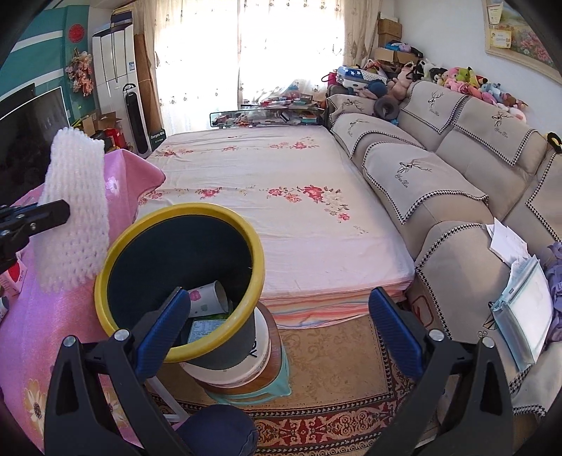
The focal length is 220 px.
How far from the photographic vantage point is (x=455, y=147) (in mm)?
954

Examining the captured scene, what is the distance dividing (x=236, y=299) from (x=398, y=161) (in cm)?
97.1

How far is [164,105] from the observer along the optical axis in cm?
209.4

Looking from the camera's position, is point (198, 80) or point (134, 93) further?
point (198, 80)

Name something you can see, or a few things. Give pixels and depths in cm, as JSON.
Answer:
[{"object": "patterned rug", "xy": [333, 392], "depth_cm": 60.3}, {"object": "paper cup", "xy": [207, 297], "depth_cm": 34.9}, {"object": "beige sofa", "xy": [457, 182], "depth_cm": 75.6}, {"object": "flat carton", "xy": [204, 328], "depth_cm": 34.8}, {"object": "floral sheet", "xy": [274, 196], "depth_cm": 112.6}, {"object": "bin", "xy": [256, 245], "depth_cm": 24.7}]

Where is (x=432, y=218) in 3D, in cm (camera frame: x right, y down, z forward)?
(58.0, -4.2, 66.3)

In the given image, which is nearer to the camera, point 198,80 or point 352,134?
point 352,134

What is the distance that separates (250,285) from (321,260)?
63.6 cm

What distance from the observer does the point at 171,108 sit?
2134 millimetres

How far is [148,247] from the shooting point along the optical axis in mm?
294

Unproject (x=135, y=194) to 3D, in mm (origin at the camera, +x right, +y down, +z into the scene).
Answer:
(-341, -83, 428)

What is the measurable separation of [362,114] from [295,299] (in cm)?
154.2

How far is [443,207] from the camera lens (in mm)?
657

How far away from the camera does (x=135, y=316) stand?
0.827ft

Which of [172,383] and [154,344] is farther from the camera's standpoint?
[172,383]

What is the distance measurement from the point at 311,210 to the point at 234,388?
0.84 metres

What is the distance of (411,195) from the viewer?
76.5 cm

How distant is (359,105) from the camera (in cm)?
158.0
